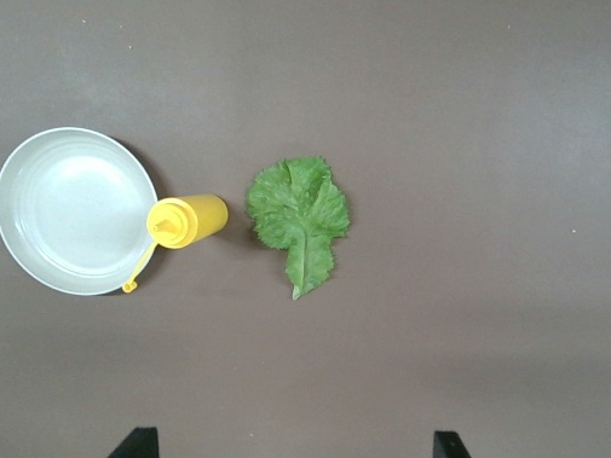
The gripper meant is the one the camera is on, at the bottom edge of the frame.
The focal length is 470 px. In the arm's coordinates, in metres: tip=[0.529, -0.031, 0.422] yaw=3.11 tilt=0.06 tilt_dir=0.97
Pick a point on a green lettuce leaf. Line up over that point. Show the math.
Green lettuce leaf: pixel (297, 208)
Spot straight below the gripper: (328, 265)
Error right in the picture ≈ -0.036 m
Error up in the picture ≈ 0.069 m
Picture right, in the arm's axes = (cos(yaw), sin(yaw)) = (cos(3.11), sin(3.11)) = (-1.000, 0.032)
Picture up, in the arm's axes = (-sin(yaw), cos(yaw)) = (-0.032, -1.000)
Move = error right × picture right + error up × picture up = -0.036 × (-1.000, 0.032) + 0.069 × (-0.032, -1.000) = (0.034, -0.070) m
Target = tip + move = (0.529, -0.031) + (0.034, -0.070) = (0.563, -0.101) m
Length of the move = √(0.034² + (-0.070)²) = 0.078 m
Already lined up (within 0.02 m)? 0.078 ≥ 0.02, so no
